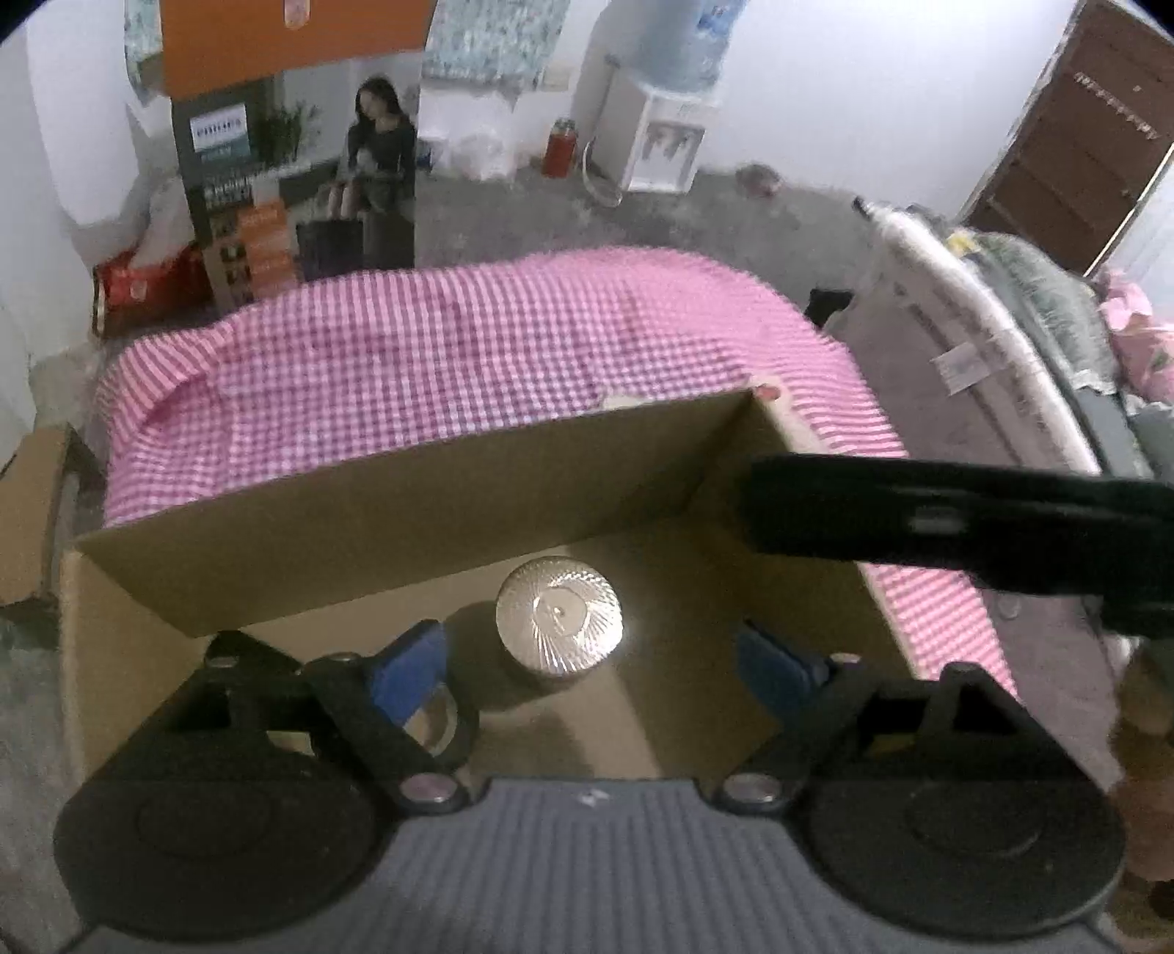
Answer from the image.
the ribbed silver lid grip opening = 0.057 m
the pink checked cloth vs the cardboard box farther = the pink checked cloth
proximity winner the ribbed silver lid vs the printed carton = the ribbed silver lid
